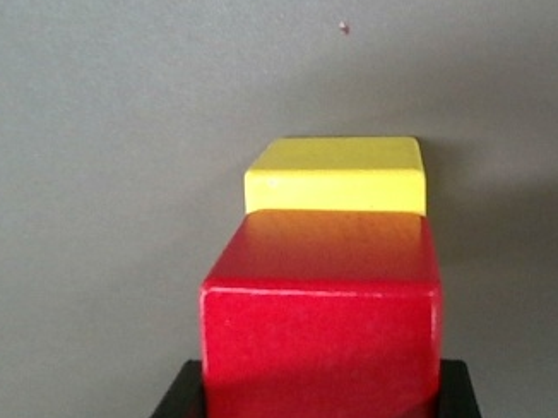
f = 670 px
depth at the spot at pixel (139, 408) ... 27.0 cm
pixel of the red cube ... (320, 369)
the spot at pixel (529, 247) depth estimate ... 22.7 cm
the yellow cube at (334, 175) range from camera ... 18.7 cm
